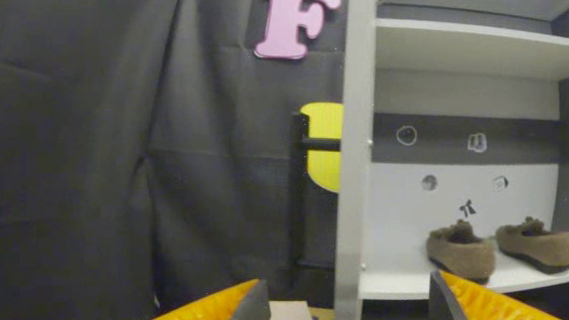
Query: distance camera pixel (503, 182)
Roughly is fine.
Result: 62 cm
Query: Report the point-to-point distance between pixel (114, 66) and pixel (266, 60). Roughly is fine.
Result: 55 cm
Query: How far apart, point to point, are pixel (514, 315) and pixel (242, 89)? Roughly is fine.
Result: 112 cm
Query: Checking: how far is pixel (266, 60) from my camera right now? Roughly is fine.
Result: 112 cm
Query: Let me know the depth of pixel (538, 226). Roughly is fine.
Result: 46 cm
Query: If I'm looking through this camera, how far away is pixel (242, 89)? Roughly is fine.
Result: 112 cm
Query: Tell me if pixel (140, 294) is nearer to the camera than 220 cm. (yes/no)
Result: yes
